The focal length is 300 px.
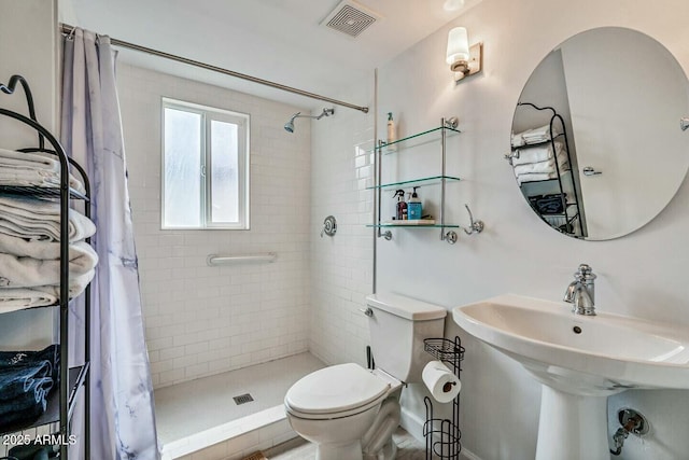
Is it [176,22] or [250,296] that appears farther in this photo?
[250,296]

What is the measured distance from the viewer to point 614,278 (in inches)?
41.7

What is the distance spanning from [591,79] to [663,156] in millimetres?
369

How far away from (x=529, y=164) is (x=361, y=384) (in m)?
1.24

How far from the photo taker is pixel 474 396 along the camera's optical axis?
1.48 m

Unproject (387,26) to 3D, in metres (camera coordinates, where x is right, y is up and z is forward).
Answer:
(0.23, 1.09, 1.63)

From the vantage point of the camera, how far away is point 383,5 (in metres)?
1.48

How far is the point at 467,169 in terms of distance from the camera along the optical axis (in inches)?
59.4

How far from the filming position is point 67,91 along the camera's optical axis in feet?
4.21

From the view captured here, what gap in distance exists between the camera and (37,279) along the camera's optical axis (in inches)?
31.1

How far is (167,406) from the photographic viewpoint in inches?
78.7

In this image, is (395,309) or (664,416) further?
(395,309)

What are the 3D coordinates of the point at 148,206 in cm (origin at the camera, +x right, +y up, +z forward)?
(-140, 17, 217)

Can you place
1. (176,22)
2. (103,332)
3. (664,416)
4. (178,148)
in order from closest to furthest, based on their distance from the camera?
(664,416)
(103,332)
(176,22)
(178,148)

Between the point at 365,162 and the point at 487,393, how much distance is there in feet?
5.10

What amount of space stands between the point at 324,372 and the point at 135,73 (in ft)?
7.57

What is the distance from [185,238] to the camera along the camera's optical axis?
7.55 feet

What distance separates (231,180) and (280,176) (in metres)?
0.41

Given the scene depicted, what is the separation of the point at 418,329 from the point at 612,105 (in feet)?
3.85

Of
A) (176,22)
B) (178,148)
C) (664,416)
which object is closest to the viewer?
(664,416)

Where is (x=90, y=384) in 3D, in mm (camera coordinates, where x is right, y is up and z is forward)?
(-1054, -640, 1267)

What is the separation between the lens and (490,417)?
1407mm

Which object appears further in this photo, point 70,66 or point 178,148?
point 178,148
